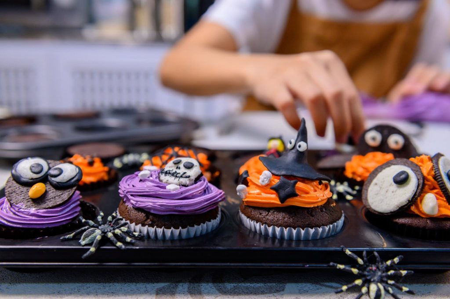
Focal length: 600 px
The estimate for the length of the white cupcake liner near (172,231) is 63mm.
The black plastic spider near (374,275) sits 355mm from the camera.
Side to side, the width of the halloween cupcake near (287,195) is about 76mm.
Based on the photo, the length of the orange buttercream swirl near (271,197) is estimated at 65mm.
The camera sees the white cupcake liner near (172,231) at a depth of 385mm.
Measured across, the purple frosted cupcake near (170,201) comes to 68mm.
